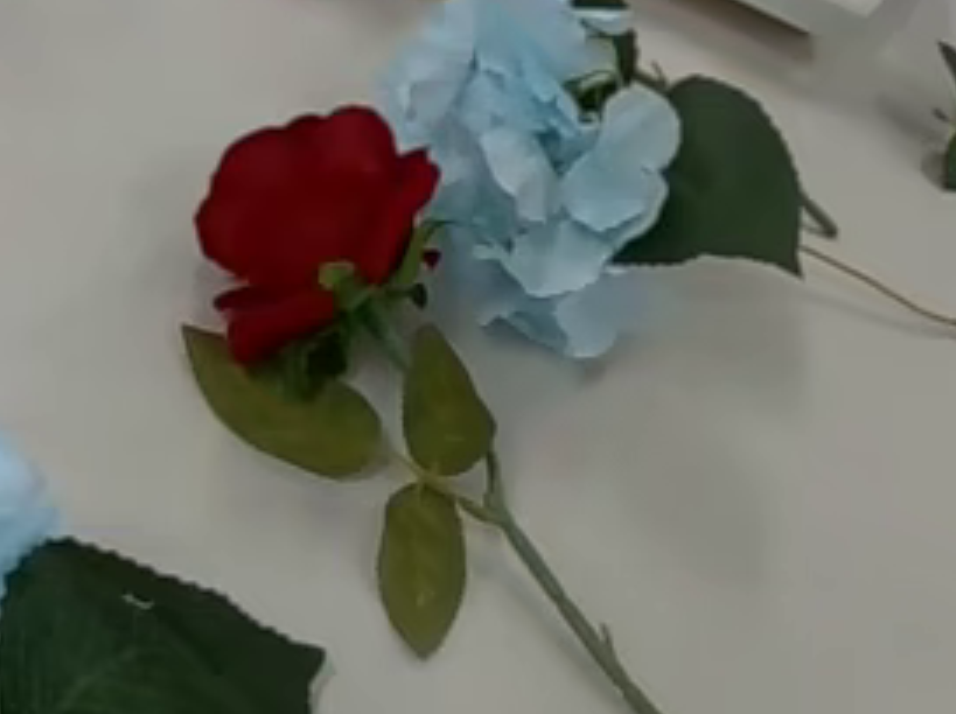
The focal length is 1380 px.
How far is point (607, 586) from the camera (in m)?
0.467
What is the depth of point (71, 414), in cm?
42.7
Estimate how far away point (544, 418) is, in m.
0.504
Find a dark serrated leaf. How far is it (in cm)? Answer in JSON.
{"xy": [103, 659], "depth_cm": 32.0}
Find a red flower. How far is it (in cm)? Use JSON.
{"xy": [278, 215], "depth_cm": 43.4}
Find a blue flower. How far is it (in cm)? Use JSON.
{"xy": [527, 124], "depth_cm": 47.8}
